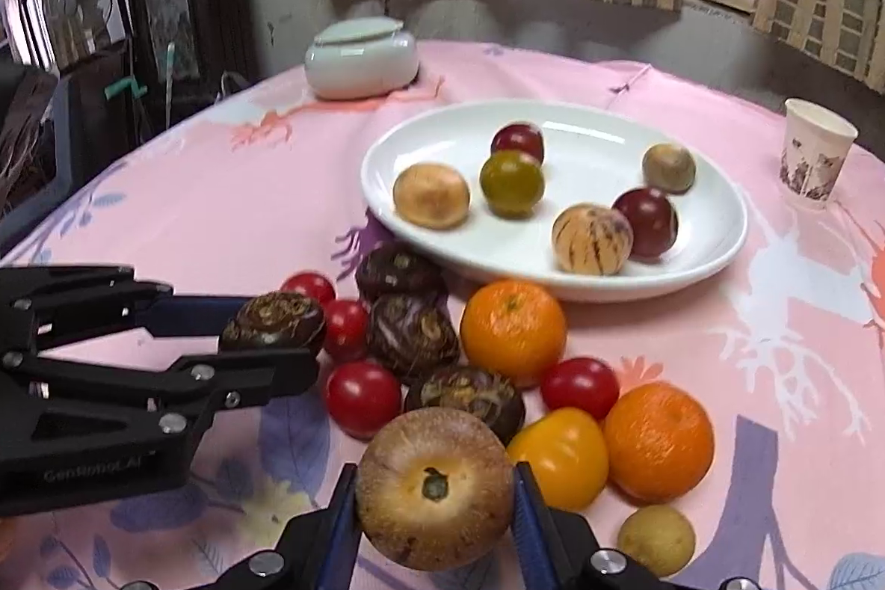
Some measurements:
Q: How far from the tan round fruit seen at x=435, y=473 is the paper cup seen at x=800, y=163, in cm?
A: 40.3 centimeters
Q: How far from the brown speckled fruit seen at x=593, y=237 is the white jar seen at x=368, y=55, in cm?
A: 38.6 centimeters
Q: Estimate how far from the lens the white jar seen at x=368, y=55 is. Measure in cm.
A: 42.6 centimeters
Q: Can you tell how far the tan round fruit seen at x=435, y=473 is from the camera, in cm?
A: 10.5 centimeters
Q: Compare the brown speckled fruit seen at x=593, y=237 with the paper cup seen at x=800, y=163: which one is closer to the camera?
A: the brown speckled fruit
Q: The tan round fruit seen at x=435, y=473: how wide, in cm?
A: 3.8 centimeters
